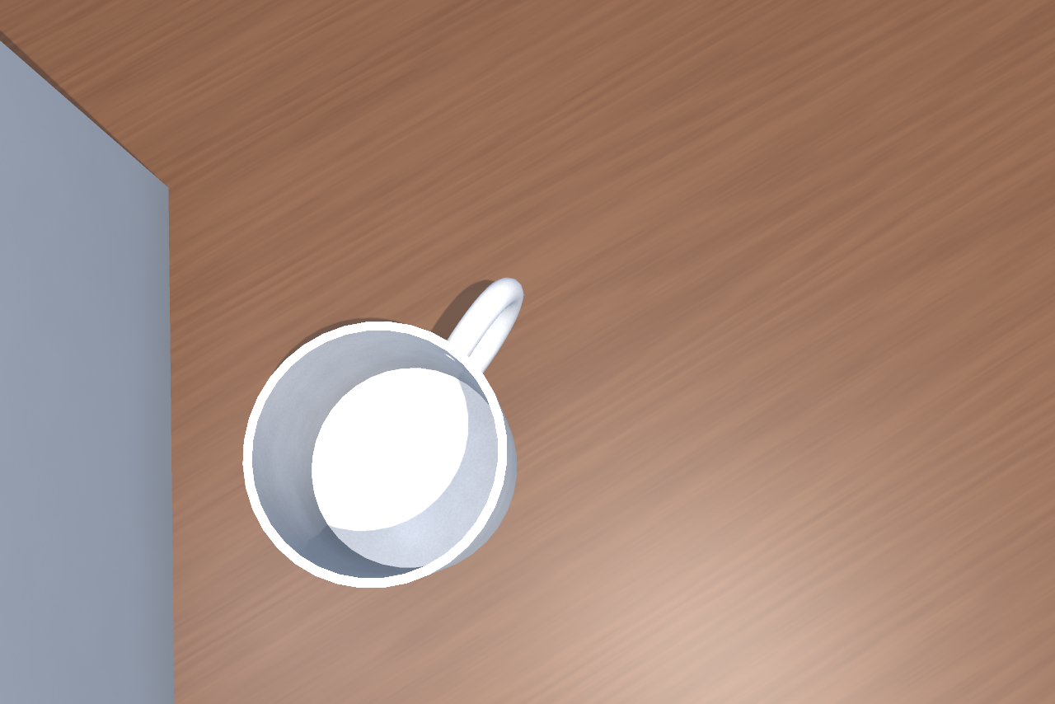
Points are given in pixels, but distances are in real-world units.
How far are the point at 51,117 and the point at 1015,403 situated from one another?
0.38m

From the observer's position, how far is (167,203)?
0.40 metres

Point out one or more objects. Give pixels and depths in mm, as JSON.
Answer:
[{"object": "mug", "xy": [385, 448], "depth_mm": 376}]

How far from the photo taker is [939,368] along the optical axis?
37.9 centimetres

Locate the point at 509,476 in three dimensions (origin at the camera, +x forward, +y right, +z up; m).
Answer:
(0.327, -0.006, -0.044)

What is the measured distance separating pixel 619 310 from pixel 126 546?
0.698 ft

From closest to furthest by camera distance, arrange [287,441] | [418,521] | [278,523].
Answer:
[278,523]
[287,441]
[418,521]

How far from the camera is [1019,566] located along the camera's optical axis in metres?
0.36

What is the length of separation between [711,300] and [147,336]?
0.764 ft

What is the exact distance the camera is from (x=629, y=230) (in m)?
0.39

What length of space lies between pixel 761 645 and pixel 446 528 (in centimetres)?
13.3

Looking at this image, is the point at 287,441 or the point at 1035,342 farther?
the point at 1035,342

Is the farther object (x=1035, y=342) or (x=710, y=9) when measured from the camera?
(x=710, y=9)

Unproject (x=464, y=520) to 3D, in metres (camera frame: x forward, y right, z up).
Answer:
(0.369, -0.025, -0.068)

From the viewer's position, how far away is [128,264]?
0.36 m

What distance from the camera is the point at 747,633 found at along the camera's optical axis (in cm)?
36.2

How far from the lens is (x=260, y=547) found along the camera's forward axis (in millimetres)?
374

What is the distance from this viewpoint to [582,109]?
405mm
